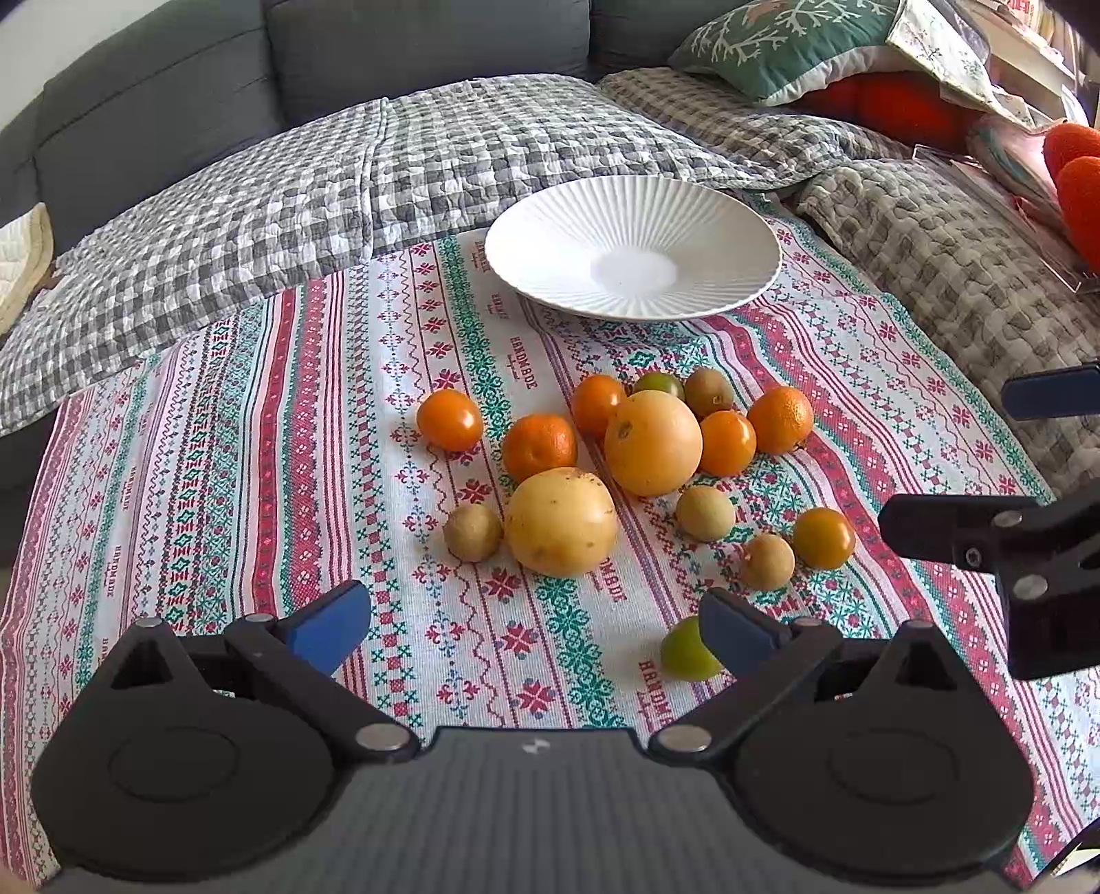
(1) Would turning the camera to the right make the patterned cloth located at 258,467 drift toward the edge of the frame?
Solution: yes
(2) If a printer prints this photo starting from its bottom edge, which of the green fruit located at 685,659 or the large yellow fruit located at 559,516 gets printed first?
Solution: the green fruit
